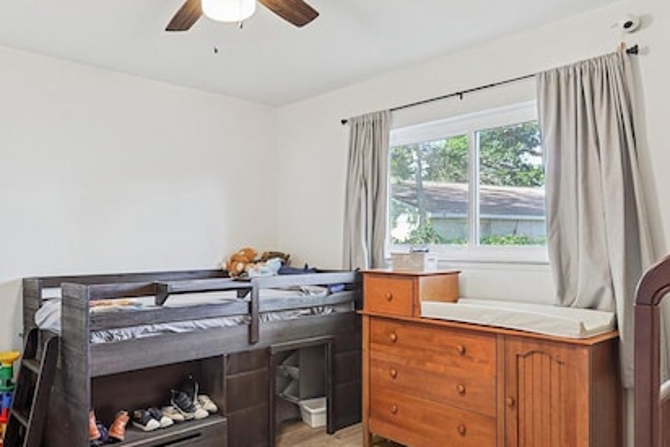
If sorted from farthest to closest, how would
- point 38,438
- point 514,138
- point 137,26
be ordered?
point 514,138 > point 137,26 > point 38,438

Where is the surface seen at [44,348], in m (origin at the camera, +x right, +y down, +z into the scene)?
(-1.46, 0.63, 2.38)

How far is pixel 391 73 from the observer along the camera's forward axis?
3.69 m

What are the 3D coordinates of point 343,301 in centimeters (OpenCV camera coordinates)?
(5, 54, 350)

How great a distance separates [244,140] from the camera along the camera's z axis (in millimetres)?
4254

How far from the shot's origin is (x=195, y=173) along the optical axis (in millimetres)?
3886

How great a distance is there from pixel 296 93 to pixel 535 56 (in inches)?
70.3

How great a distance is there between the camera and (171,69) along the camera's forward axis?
340 cm

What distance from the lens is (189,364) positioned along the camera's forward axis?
2.98 meters

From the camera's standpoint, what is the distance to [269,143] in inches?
176

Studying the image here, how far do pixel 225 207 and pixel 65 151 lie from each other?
1.32m

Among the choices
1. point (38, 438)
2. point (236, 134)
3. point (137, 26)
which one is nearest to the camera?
point (38, 438)

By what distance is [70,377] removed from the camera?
2.30m

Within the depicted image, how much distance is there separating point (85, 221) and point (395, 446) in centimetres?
245

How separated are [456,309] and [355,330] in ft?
3.37

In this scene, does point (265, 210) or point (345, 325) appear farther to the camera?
point (265, 210)

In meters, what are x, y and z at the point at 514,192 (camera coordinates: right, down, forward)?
(1.05, -0.18, 3.20)

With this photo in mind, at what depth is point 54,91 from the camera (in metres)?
3.09

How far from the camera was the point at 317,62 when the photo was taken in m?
3.40

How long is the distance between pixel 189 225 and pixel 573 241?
256cm

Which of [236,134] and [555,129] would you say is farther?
[236,134]

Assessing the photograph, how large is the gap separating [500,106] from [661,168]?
90cm

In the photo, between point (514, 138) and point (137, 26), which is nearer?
point (137, 26)
